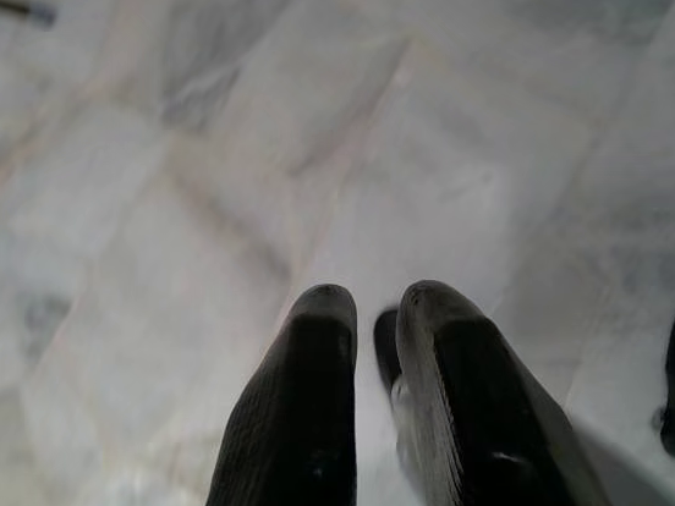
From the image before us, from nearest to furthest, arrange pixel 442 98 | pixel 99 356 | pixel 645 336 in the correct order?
pixel 645 336, pixel 442 98, pixel 99 356

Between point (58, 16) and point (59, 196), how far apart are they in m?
0.30

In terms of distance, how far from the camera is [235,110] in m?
0.73

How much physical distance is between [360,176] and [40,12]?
0.62 meters

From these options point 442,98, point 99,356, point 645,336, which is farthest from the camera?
point 99,356

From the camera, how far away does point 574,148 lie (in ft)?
2.11

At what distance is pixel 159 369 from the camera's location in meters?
0.72

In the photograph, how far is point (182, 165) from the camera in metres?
0.74

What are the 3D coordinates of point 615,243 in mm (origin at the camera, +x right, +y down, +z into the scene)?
(350, -11, 621)

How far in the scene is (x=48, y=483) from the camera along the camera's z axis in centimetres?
75.3

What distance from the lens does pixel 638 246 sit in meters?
0.62

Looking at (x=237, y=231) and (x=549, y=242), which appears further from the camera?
(x=237, y=231)

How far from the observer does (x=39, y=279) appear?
78.6 centimetres

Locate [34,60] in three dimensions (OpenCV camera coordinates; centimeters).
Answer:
(-50.3, -32.0, 83.5)

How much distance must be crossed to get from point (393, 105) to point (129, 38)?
0.45 meters

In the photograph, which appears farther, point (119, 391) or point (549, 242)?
point (119, 391)

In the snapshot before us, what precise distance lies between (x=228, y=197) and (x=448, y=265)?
32.5 cm

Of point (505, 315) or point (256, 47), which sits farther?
point (256, 47)

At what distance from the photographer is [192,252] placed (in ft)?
2.38

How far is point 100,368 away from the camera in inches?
29.30

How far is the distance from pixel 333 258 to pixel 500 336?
613 mm

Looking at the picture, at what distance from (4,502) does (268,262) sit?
1.879ft

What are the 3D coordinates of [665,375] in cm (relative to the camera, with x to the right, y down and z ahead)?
(40.2, 15.1, 59.8)
